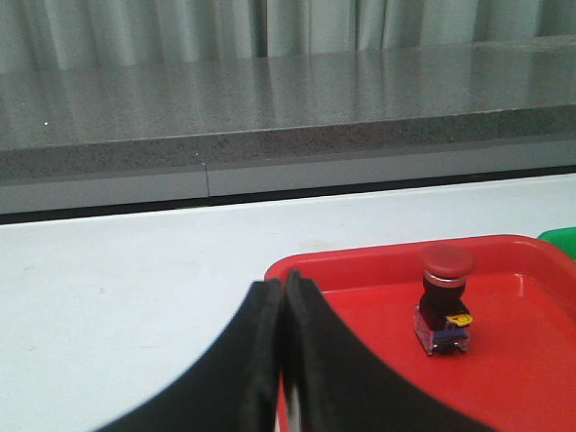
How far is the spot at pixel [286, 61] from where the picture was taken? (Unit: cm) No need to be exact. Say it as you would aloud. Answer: One hundred two centimetres.
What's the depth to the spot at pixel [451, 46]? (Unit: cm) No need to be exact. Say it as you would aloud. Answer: One hundred eleven centimetres.
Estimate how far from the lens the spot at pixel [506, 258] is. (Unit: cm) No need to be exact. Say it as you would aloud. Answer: Forty-five centimetres.
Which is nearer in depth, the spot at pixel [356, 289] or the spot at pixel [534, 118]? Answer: The spot at pixel [356, 289].
